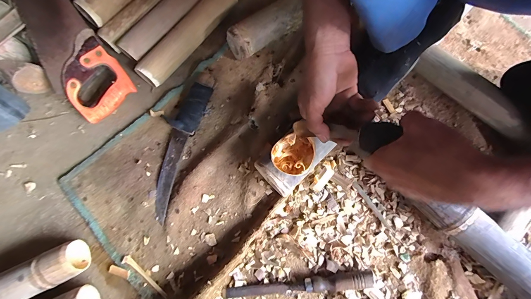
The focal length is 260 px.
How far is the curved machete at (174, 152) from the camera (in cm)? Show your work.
Endpoints: (209, 73), (156, 218)
Physical size ~ 29.7 cm
Size in the image = sqrt((209 - 156)**2 + (218 - 73)**2) = 154 px
Depth = focal length * physical size / size in the image = 260 * 29.7 / 154 = 50.1 cm
